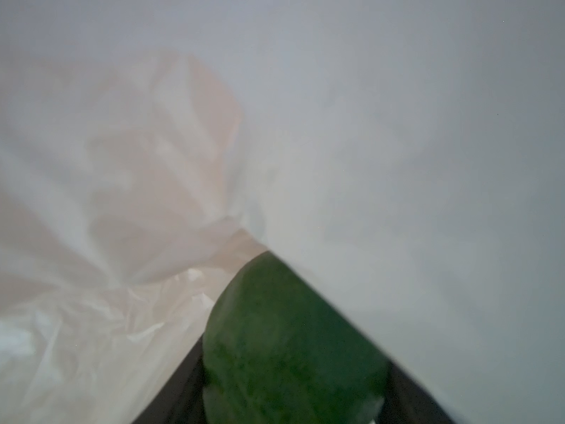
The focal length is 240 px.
Q1. Estimate the distance between the camera and pixel (422, 84).
A: 0.144 metres
B: 0.208 metres
C: 0.068 metres
D: 0.099 metres
A1. D

Q2. the depth at pixel (442, 90)?
A: 0.094 metres
B: 0.051 metres
A2. A

Q3. How far off is pixel (317, 64) from whoever took this picture?
A: 0.069 metres
B: 0.266 metres
C: 0.136 metres
D: 0.035 metres
A3. C

Q4. Is distance camera to pixel (378, 381) smaller than 0.1 metres?
A: Yes
B: No
A4. A

Q5. How far is pixel (486, 263) from me, looking through this camera?
A: 0.175 metres
B: 0.038 metres
C: 0.082 metres
A5. C

Q6. Work out how far pixel (384, 307) is from the camera's viewpoint.
A: 0.070 metres
B: 0.099 metres
A6. B

